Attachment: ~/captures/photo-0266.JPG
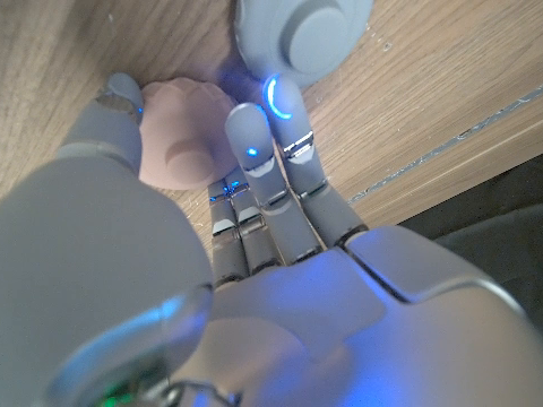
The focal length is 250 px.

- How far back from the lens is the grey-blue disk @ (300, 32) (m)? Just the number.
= 0.100
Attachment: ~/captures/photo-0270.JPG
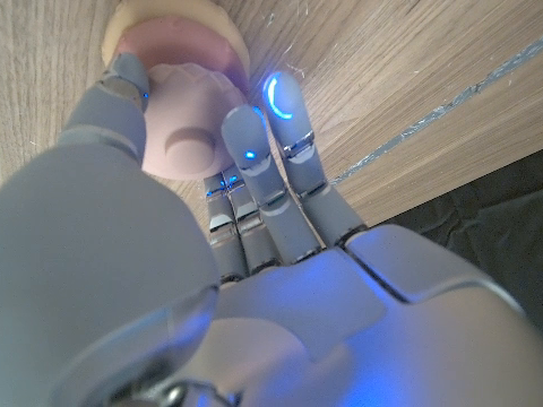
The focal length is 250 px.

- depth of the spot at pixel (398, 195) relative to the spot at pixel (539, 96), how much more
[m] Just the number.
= 0.162
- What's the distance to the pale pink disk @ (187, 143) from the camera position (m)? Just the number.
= 0.124
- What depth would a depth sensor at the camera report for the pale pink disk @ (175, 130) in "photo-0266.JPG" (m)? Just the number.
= 0.127
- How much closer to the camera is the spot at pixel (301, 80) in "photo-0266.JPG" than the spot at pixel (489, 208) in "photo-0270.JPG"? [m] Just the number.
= 0.308
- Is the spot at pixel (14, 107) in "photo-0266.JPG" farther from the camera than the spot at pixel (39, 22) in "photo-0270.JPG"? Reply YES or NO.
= NO.
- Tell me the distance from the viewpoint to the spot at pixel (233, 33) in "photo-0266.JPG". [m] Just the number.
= 0.115
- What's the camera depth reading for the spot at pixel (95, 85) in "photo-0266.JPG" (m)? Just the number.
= 0.113
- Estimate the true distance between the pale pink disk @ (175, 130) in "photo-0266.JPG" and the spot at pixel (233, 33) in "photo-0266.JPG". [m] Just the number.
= 0.050
